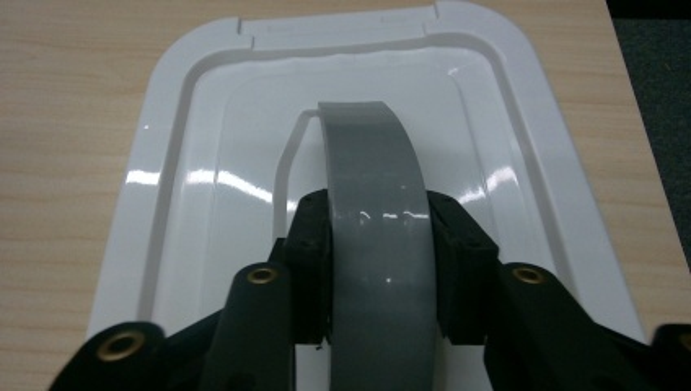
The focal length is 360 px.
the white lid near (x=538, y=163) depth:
5 inches.
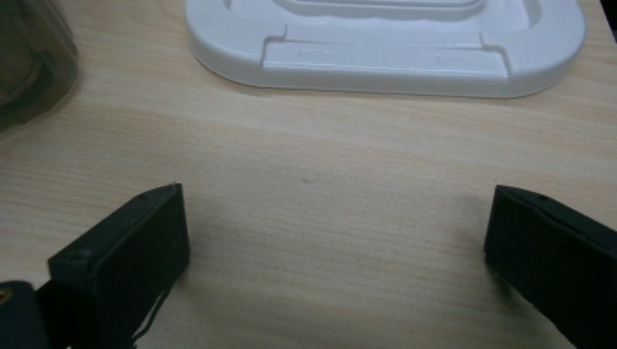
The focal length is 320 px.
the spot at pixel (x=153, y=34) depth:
6 inches.
